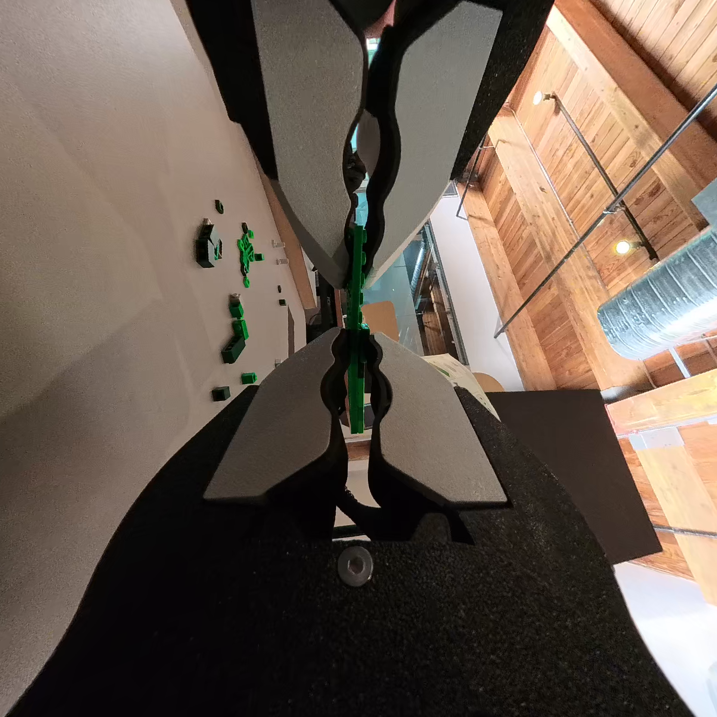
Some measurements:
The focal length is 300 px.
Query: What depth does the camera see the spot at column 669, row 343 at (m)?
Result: 1.832 m
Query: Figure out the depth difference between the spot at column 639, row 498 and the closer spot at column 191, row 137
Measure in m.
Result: 0.325 m
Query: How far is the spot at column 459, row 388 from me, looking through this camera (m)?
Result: 0.095 m
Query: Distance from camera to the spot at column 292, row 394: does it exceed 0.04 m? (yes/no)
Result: yes
